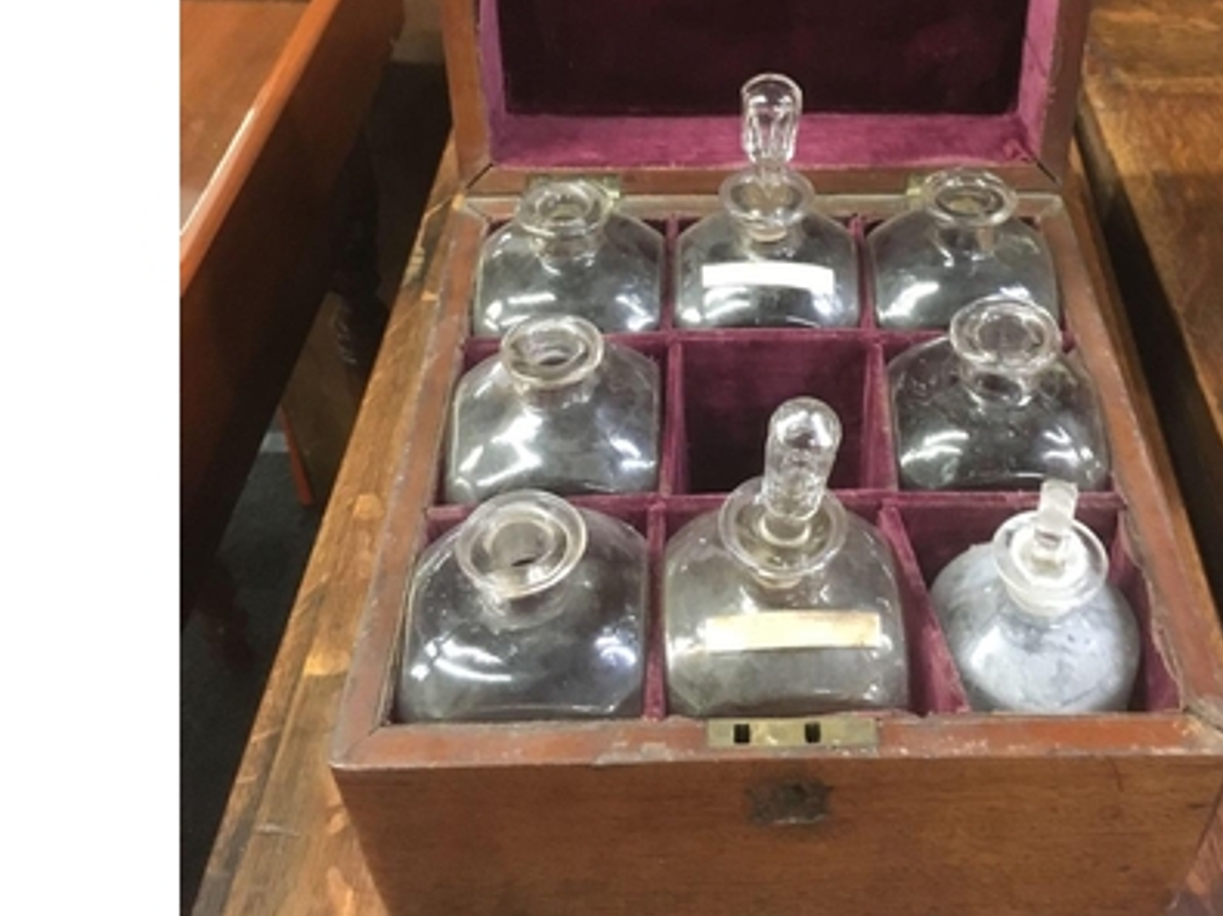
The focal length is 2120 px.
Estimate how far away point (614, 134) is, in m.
0.86
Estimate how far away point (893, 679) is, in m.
0.61
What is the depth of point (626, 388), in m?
0.70
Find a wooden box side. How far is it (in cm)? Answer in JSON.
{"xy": [778, 806], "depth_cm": 59.8}
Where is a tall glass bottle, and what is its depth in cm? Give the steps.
Pixel: (784, 592)
Edge pixels: (772, 713), (803, 400)
Span in the image = √((803 − 772)² + (713 − 400)²) = 315 px
Physical span ≈ 9.1 cm
Depth = focal length × physical span / span in the image = 2120 × 9.1 / 315 = 61.2 cm
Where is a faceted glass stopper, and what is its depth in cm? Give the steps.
Pixel: (787, 499)
Edge pixels: (766, 580), (815, 400)
Span in the image = √((815 − 766)² + (580 − 400)²) = 187 px
Physical span ≈ 5.4 cm
Depth = focal length × physical span / span in the image = 2120 × 5.4 / 187 = 61.2 cm
